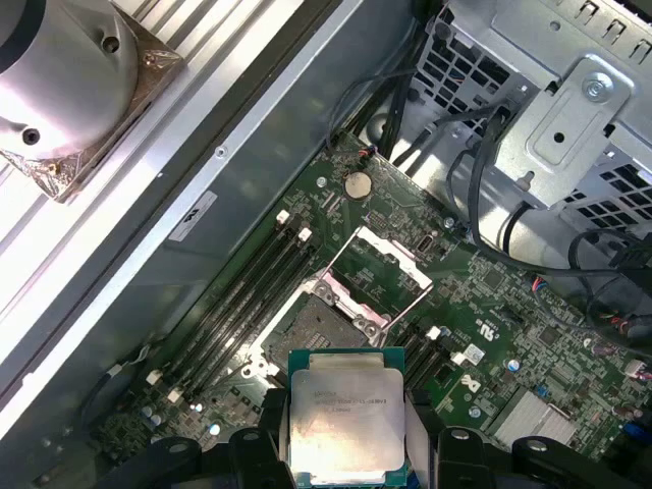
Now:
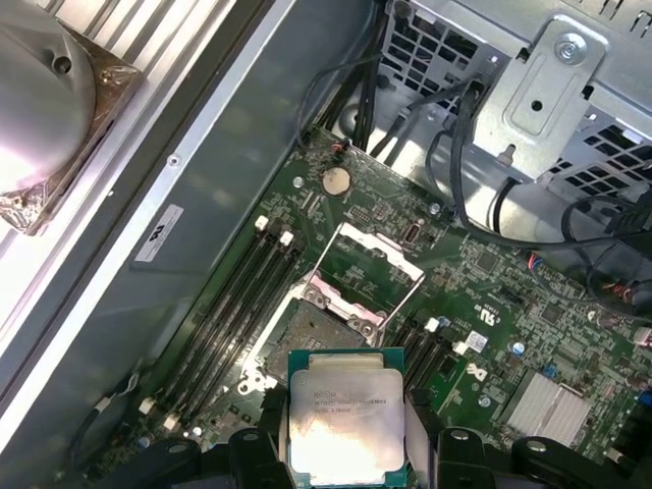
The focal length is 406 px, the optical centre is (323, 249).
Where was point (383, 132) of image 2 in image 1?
[408, 144]
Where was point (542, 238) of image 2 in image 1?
[548, 263]
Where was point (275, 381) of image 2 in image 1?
[277, 369]
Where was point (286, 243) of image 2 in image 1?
[304, 239]
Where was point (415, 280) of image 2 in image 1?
[423, 289]
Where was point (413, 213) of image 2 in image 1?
[427, 224]
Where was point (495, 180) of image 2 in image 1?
[510, 202]
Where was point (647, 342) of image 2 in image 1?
[637, 375]
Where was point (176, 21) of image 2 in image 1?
[222, 14]
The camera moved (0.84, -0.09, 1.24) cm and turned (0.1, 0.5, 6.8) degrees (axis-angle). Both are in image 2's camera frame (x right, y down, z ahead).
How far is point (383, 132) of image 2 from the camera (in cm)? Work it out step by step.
Match in image 1: (408, 144)
Lens distortion: small
With the camera's turn undone = (408, 144) rotated by (-0.1, -0.5, -6.8) degrees = (391, 136)
Shift in x = 391 − 383 = 8 px, too small to triangulate
Depth ≈ 31.5 cm
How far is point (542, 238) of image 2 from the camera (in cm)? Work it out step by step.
Match in image 1: (548, 263)
Lens distortion: small
With the camera's turn undone = (548, 263) rotated by (-0.1, -0.5, -6.8) degrees = (544, 237)
Shift in x = 544 − 542 = 2 px, too small to triangulate
Depth ≈ 30.3 cm
